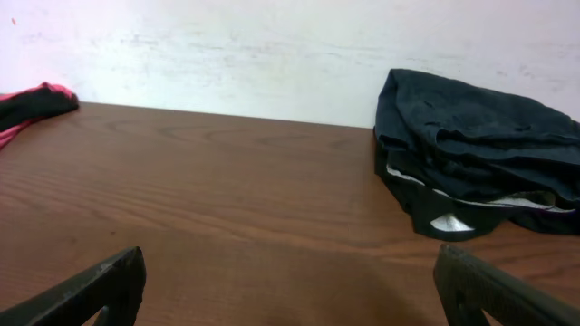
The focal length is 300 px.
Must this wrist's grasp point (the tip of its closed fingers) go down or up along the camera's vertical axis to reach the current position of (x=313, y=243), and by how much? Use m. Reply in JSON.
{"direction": "down", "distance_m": 0.057}

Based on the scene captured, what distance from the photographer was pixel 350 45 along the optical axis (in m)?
0.528

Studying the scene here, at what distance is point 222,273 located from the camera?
292mm

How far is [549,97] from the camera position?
514mm

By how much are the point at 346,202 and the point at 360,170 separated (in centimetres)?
8.9

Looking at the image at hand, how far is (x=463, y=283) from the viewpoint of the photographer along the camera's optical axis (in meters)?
0.080

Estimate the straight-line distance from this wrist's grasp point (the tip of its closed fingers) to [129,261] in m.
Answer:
0.048

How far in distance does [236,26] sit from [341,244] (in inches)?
17.07

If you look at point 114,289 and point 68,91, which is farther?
point 68,91

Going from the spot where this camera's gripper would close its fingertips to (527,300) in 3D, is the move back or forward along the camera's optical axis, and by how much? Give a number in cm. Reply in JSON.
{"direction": "back", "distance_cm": 3.4}

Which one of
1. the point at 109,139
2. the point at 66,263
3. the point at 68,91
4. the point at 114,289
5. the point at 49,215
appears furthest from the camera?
the point at 68,91

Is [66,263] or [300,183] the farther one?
[300,183]

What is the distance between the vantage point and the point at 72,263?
0.293 m

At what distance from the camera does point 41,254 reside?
30.3cm

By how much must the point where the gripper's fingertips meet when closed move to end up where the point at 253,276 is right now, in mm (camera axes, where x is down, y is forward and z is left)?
(79, 195, 33)

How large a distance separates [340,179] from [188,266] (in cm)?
24.5

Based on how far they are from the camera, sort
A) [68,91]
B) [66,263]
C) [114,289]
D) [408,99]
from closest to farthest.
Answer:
[114,289] → [66,263] → [408,99] → [68,91]

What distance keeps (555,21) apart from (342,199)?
0.445 meters

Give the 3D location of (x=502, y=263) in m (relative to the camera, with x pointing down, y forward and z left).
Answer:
(0.110, 0.314, -0.232)

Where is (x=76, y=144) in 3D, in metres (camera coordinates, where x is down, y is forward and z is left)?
(-0.030, 0.504, 0.365)

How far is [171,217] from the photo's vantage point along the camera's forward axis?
0.358m

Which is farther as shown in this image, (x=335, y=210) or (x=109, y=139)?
(x=109, y=139)

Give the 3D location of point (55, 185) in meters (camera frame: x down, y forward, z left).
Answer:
(0.033, 0.403, 0.321)

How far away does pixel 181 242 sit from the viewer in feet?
1.067

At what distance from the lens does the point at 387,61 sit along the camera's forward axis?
530mm

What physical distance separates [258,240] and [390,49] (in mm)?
405

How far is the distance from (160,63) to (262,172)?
0.349 metres
